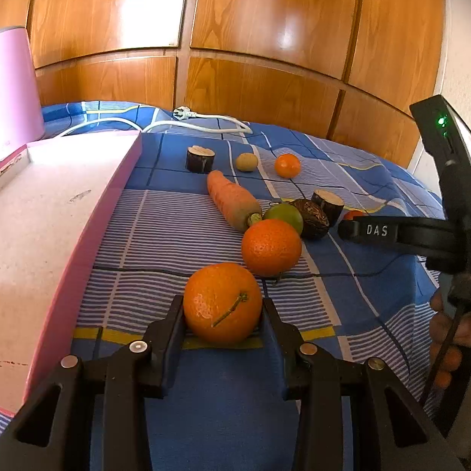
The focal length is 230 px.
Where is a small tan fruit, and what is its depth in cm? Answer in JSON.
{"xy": [246, 162], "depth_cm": 27.4}
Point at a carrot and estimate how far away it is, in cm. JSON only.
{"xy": [232, 199], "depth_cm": 18.1}
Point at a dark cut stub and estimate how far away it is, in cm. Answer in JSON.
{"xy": [328, 203], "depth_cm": 20.2}
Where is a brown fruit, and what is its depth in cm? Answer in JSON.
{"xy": [312, 218], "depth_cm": 18.3}
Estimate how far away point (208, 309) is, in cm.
9.8
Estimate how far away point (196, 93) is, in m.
0.428
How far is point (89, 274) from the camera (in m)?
0.125
